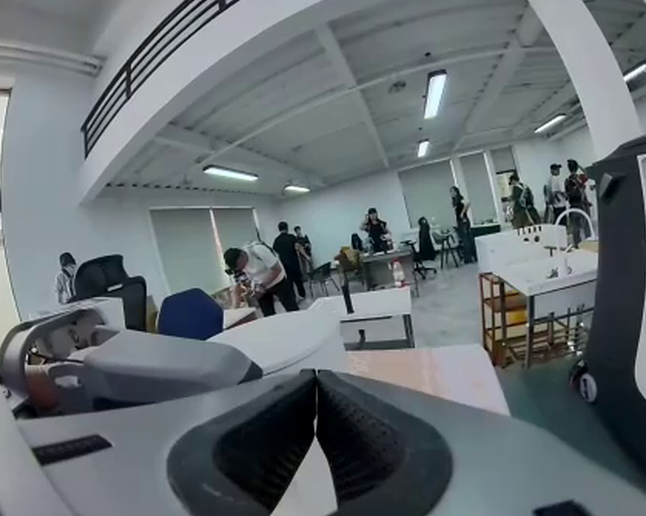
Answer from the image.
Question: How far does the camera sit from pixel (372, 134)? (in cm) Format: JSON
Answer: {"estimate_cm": 357}

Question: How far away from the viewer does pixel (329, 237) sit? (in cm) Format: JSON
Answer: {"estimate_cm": 514}

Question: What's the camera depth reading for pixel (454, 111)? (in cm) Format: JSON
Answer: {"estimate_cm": 340}

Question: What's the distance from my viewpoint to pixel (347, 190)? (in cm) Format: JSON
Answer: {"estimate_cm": 498}

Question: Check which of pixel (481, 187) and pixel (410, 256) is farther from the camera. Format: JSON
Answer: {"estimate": "pixel (481, 187)"}

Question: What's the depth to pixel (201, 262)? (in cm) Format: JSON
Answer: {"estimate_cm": 447}

